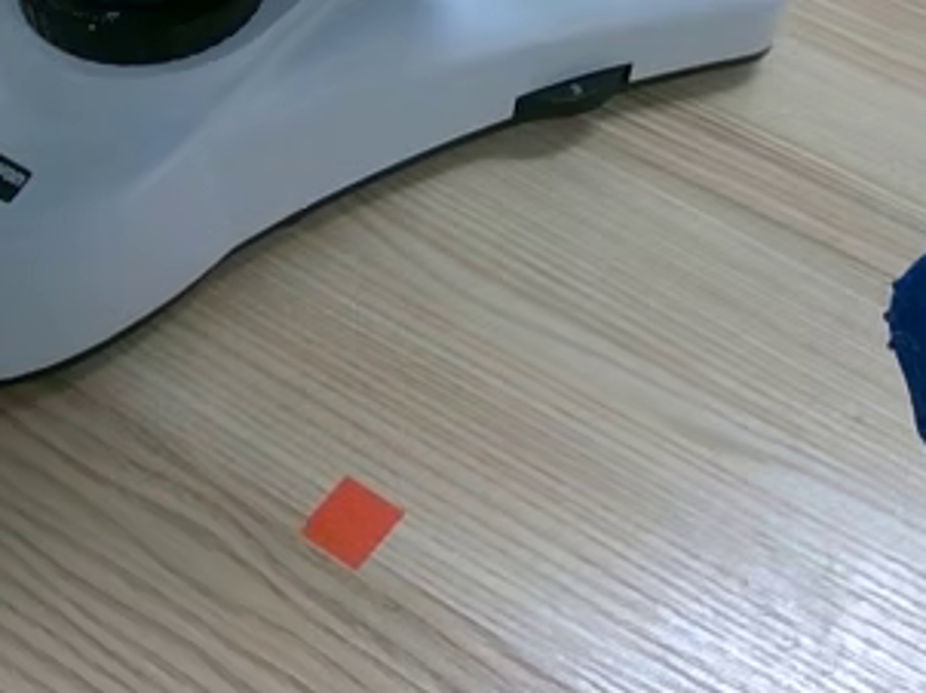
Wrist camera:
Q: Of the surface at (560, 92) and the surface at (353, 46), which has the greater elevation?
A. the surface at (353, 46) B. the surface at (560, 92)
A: A
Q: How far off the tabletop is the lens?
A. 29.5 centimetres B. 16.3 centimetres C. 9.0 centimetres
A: A
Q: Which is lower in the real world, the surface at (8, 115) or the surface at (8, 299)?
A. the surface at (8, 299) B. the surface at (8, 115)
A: A
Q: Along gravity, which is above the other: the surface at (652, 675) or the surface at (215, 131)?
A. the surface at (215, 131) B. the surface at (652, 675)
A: A
